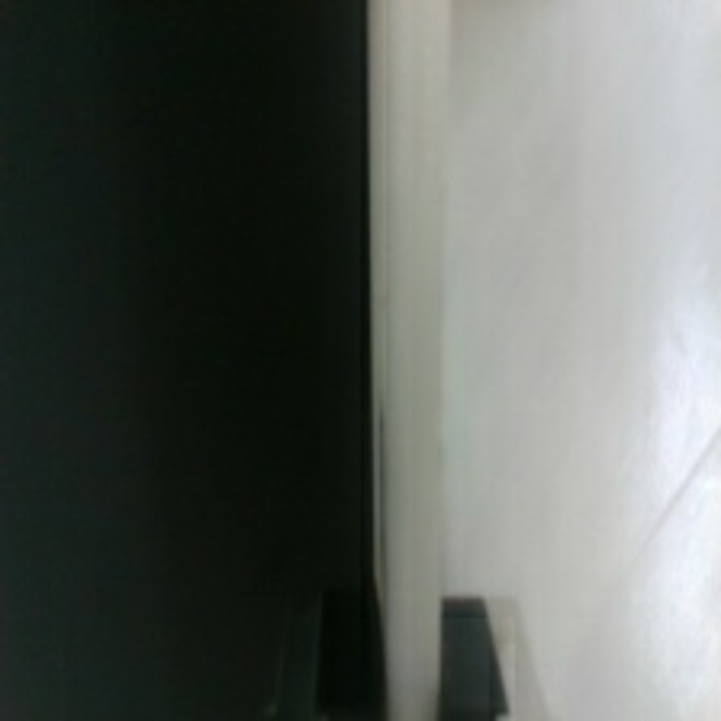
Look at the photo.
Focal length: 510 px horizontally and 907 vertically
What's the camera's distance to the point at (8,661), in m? The point at (8,661) sits 0.119 m from the camera.
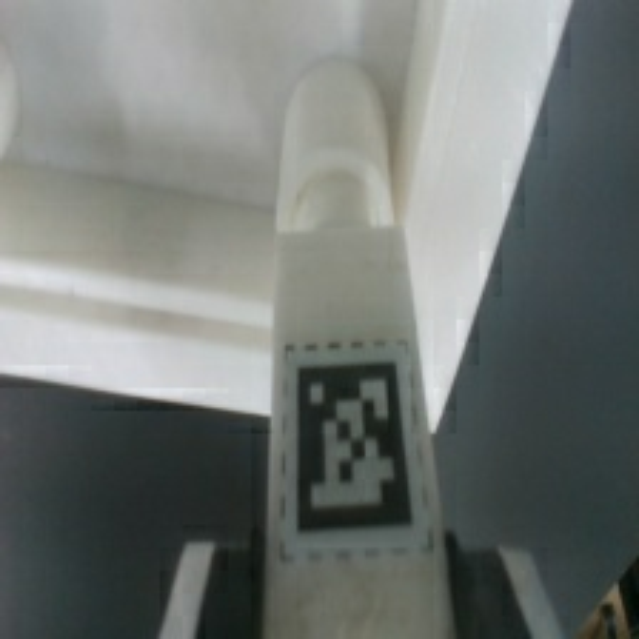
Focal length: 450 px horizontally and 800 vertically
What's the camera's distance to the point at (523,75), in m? The point at (523,75) sits 0.106 m from the camera.
